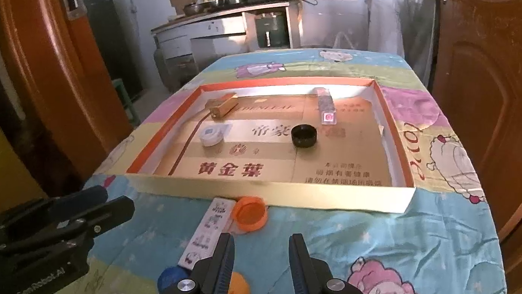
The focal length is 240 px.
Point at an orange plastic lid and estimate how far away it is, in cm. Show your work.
Pixel: (250, 214)
Edge pixels: (230, 214), (268, 214)
Apparent size = 268 - 230 = 38 px
Physical size ≈ 3.4 cm
Depth = focal length * physical size / apparent size = 240 * 3.4 / 38 = 21.5 cm
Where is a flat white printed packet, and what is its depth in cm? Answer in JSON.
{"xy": [207, 235], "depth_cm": 19.6}
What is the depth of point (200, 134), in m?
0.293
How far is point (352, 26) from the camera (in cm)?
160.9
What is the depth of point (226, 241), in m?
0.109
